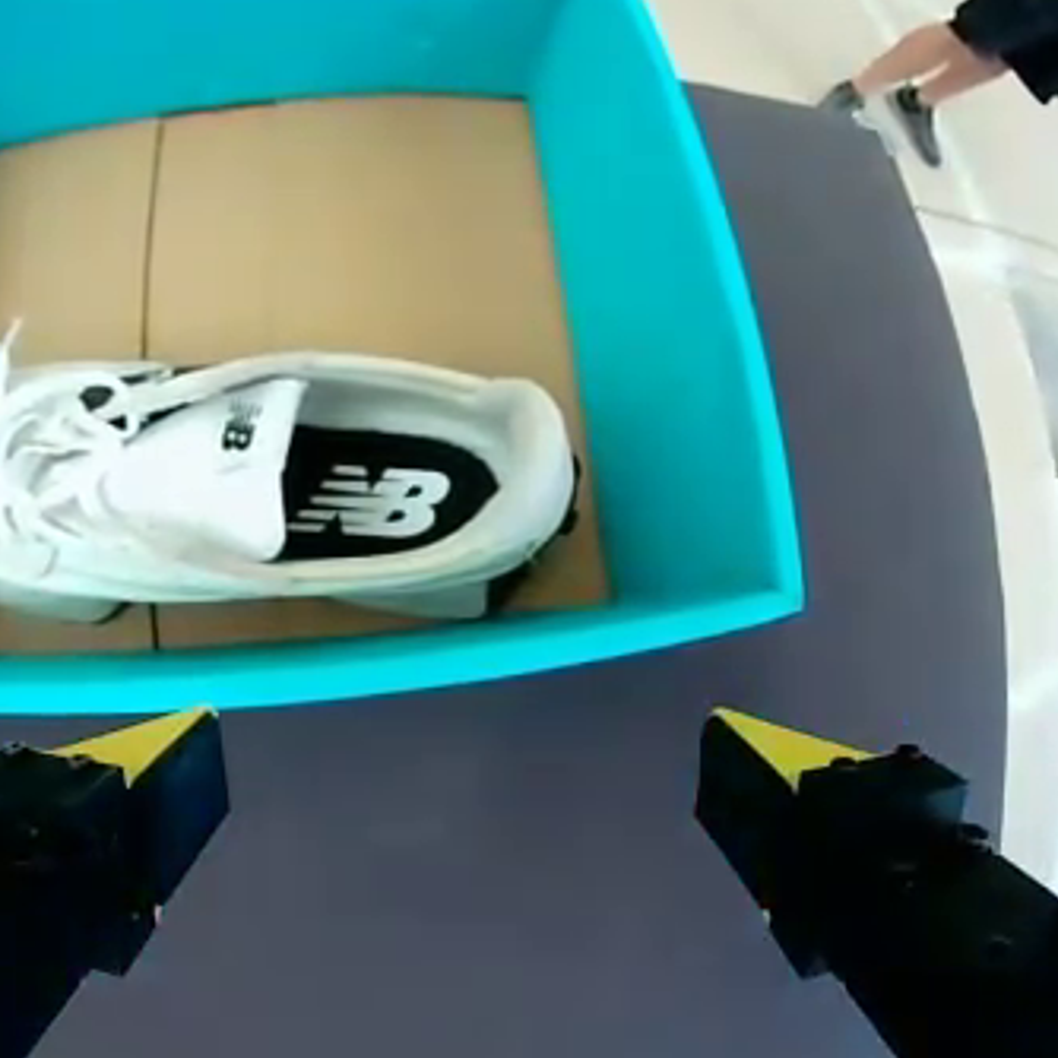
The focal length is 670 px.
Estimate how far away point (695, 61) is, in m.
1.40
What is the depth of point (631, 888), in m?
0.28
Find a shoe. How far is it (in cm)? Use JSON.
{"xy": [917, 118], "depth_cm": 147.3}
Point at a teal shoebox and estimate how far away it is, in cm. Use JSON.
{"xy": [299, 1], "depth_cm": 24.9}
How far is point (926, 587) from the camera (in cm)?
34.5
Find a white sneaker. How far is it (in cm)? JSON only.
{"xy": [381, 483], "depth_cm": 25.4}
